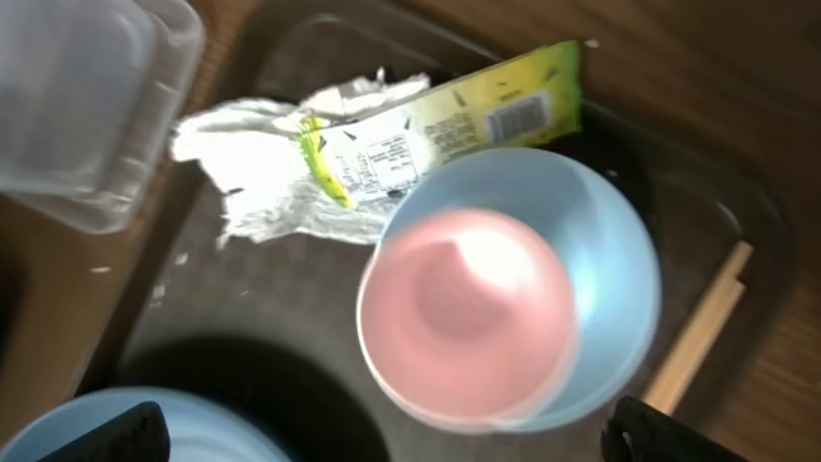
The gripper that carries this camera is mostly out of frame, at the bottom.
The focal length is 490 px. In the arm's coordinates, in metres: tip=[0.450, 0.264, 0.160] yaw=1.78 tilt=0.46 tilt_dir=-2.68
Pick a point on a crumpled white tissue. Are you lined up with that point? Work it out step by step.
Crumpled white tissue: at (264, 164)
Going straight down, the gripper lands at: (406, 366)
Error right in the picture ≈ -0.076 m
Error up in the picture ≈ 0.088 m
Picture right, in the arm's axes = (cos(yaw), sin(yaw)) = (cos(1.78), sin(1.78)) = (-0.208, 0.978)
Picture up, in the arm's axes = (-sin(yaw), cos(yaw)) = (-0.978, -0.208)
Move = error right × picture right + error up × picture up = -0.076 × (-0.208, 0.978) + 0.088 × (-0.978, -0.208) = (-0.070, -0.093) m
New position = tip + move = (0.450, 0.264) + (-0.070, -0.093) = (0.380, 0.171) m
Length of the move = √((-0.070)² + (-0.093)²) = 0.116 m
Lined up (within 0.02 m)? 0.116 ≥ 0.02, so no
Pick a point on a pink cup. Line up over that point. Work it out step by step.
Pink cup: at (465, 312)
Going straight down, the gripper lands at: (406, 366)
Error right in the picture ≈ 0.021 m
Error up in the picture ≈ 0.019 m
Picture right, in the arm's axes = (cos(yaw), sin(yaw)) = (cos(1.78), sin(1.78)) = (-0.208, 0.978)
Picture up, in the arm's axes = (-sin(yaw), cos(yaw)) = (-0.978, -0.208)
Move = error right × picture right + error up × picture up = 0.021 × (-0.208, 0.978) + 0.019 × (-0.978, -0.208) = (-0.023, 0.017) m
New position = tip + move = (0.450, 0.264) + (-0.023, 0.017) = (0.427, 0.281) m
Length of the move = √((-0.023)² + 0.017²) = 0.029 m
Lined up already (within 0.02 m)? 0.029 ≥ 0.02, so no
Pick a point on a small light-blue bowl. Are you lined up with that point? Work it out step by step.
Small light-blue bowl: at (607, 269)
Going straight down, the gripper lands at: (406, 366)
Error right in the picture ≈ 0.089 m
Error up in the picture ≈ 0.035 m
Picture right, in the arm's axes = (cos(yaw), sin(yaw)) = (cos(1.78), sin(1.78)) = (-0.208, 0.978)
Picture up, in the arm's axes = (-sin(yaw), cos(yaw)) = (-0.978, -0.208)
Move = error right × picture right + error up × picture up = 0.089 × (-0.208, 0.978) + 0.035 × (-0.978, -0.208) = (-0.053, 0.080) m
New position = tip + move = (0.450, 0.264) + (-0.053, 0.080) = (0.397, 0.344) m
Length of the move = √((-0.053)² + 0.080²) = 0.096 m
Lined up (within 0.02 m)? 0.096 ≥ 0.02, so no
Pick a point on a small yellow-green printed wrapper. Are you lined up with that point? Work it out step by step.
Small yellow-green printed wrapper: at (473, 111)
Going straight down, the gripper lands at: (406, 366)
Error right in the picture ≈ 0.027 m
Error up in the picture ≈ 0.108 m
Picture right, in the arm's axes = (cos(yaw), sin(yaw)) = (cos(1.78), sin(1.78)) = (-0.208, 0.978)
Picture up, in the arm's axes = (-sin(yaw), cos(yaw)) = (-0.978, -0.208)
Move = error right × picture right + error up × picture up = 0.027 × (-0.208, 0.978) + 0.108 × (-0.978, -0.208) = (-0.111, 0.004) m
New position = tip + move = (0.450, 0.264) + (-0.111, 0.004) = (0.339, 0.268) m
Length of the move = √((-0.111)² + 0.004²) = 0.111 m
Lined up (within 0.02 m)? 0.111 ≥ 0.02, so no
